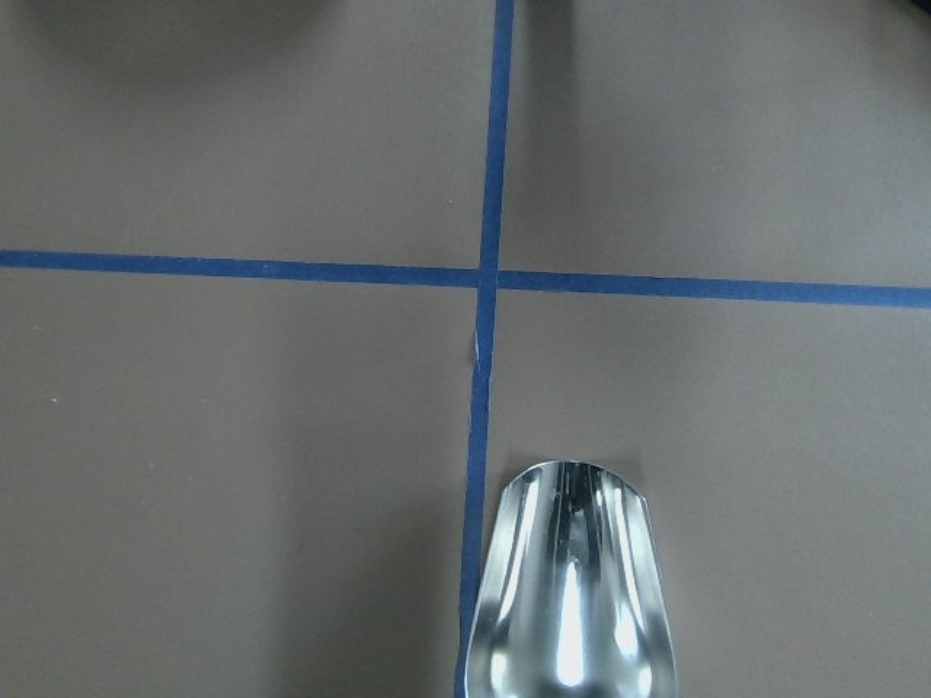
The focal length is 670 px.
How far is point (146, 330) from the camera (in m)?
0.375
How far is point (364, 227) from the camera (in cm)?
36.5
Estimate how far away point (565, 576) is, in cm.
32.7
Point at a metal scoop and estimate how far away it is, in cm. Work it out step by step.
Location: (575, 583)
Edges: (482, 579), (659, 579)
Span in the image = 659 − 482 = 177 px
Actual span ≈ 8.6 cm
Depth = focal length × actual span / span in the image = 670 × 8.6 / 177 = 32.6 cm
